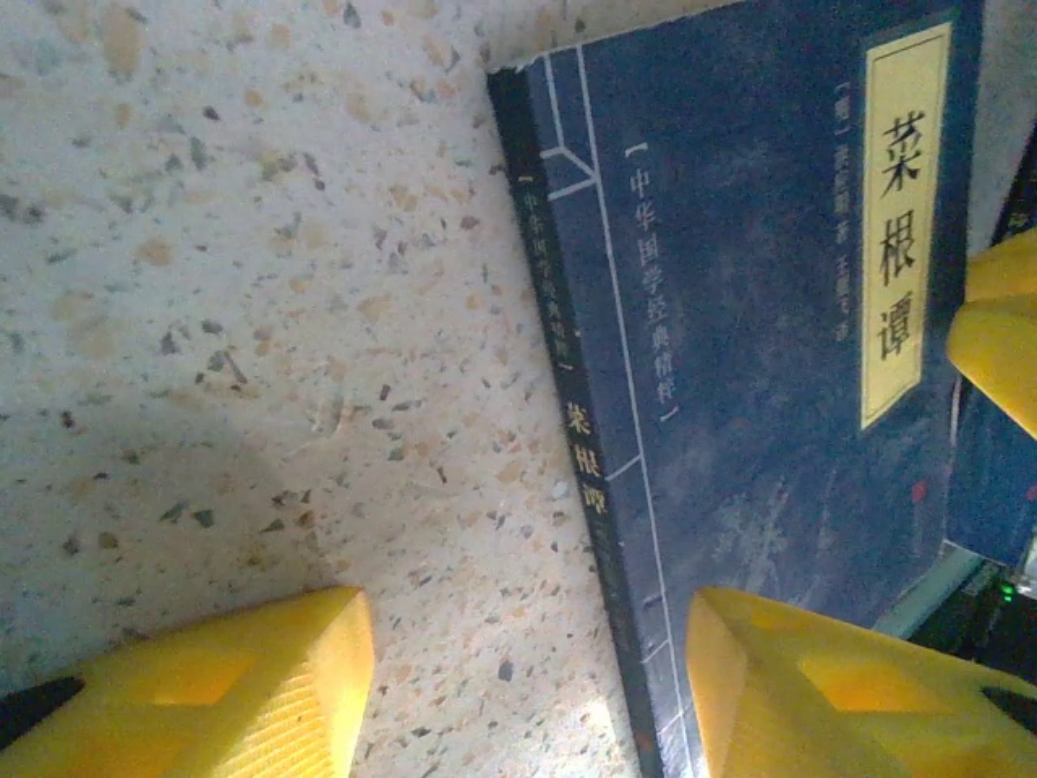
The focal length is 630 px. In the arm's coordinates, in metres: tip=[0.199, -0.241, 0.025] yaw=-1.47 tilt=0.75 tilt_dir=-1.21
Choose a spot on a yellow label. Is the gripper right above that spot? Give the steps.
Yellow label: at (904, 85)
Going straight down, the gripper lands at: (463, 574)
Error right in the picture ≈ 0.109 m
Error up in the picture ≈ 0.082 m
Picture right, in the arm's axes = (cos(yaw), sin(yaw)) = (cos(-1.47), sin(-1.47)) = (0.101, -0.995)
Picture up, in the arm's axes = (-sin(yaw), cos(yaw)) = (0.995, 0.101)
Move = error right × picture right + error up × picture up = 0.109 × (0.101, -0.995) + 0.082 × (0.995, 0.101) = (0.093, -0.100) m
Target = tip + move = (0.199, -0.241) + (0.093, -0.100) = (0.292, -0.341) m
Length of the move = √(0.093² + (-0.100)²) = 0.137 m
Lined up (within 0.02 m)? 0.137 ≥ 0.02, so no
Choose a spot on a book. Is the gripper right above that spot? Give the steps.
Book: at (739, 177)
Going straight down, the gripper lands at: (463, 574)
Error right in the picture ≈ 0.052 m
Error up in the picture ≈ 0.063 m
Picture right, in the arm's axes = (cos(yaw), sin(yaw)) = (cos(-1.47), sin(-1.47)) = (0.101, -0.995)
Picture up, in the arm's axes = (-sin(yaw), cos(yaw)) = (0.995, 0.101)
Move = error right × picture right + error up × picture up = 0.052 × (0.101, -0.995) + 0.063 × (0.995, 0.101) = (0.068, -0.045) m
Target = tip + move = (0.199, -0.241) + (0.068, -0.045) = (0.267, -0.286) m
Length of the move = √(0.068² + (-0.045)²) = 0.082 m
Lined up (within 0.02 m)? 0.082 ≥ 0.02, so no
